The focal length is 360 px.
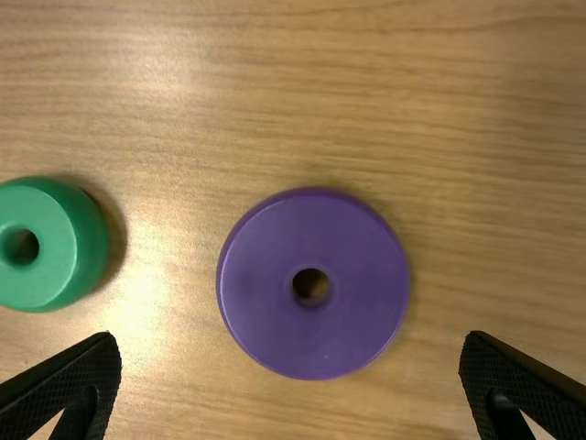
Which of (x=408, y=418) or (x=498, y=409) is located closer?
(x=498, y=409)

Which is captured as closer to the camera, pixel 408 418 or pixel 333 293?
pixel 333 293

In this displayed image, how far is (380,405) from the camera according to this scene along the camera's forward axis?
157 millimetres

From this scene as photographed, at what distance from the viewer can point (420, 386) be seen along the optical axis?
0.155 metres

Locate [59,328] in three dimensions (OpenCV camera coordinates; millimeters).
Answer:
(-107, 50, 165)

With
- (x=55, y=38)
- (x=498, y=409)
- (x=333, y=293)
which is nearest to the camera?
(x=498, y=409)

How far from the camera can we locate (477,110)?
0.147 metres

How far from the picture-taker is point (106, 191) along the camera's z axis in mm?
159

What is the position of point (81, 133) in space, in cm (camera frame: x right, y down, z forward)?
(-9.2, -4.0, 15.8)

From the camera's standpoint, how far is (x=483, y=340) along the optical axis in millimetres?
83

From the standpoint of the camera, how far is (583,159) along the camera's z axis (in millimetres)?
145

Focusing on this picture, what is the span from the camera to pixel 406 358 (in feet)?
0.509

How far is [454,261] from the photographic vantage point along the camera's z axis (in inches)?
5.95

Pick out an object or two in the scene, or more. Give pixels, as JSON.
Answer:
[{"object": "purple ring", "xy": [313, 284]}]

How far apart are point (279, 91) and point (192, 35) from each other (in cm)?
4.5

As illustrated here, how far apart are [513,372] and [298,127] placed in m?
0.115

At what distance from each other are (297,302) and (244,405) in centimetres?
6.2

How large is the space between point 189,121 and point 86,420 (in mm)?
116
